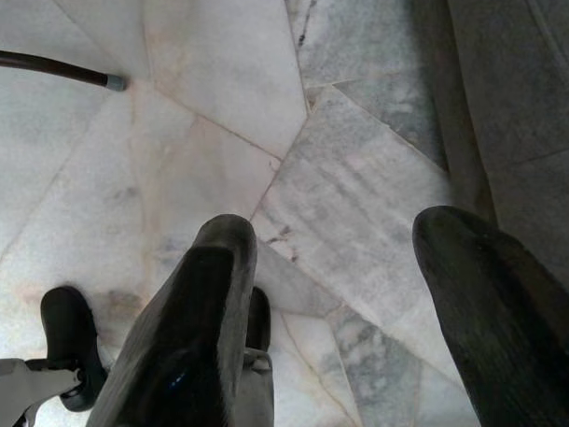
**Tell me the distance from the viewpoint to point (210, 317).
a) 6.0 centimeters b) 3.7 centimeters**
a

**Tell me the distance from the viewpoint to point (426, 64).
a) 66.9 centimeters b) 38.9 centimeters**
a

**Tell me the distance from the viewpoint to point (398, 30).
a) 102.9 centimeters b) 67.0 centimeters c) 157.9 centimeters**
b

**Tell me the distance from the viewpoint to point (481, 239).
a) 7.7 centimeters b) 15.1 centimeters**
a

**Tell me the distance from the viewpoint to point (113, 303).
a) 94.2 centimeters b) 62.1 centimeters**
b

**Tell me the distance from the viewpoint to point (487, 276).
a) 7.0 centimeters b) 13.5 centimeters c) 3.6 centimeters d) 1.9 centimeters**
a

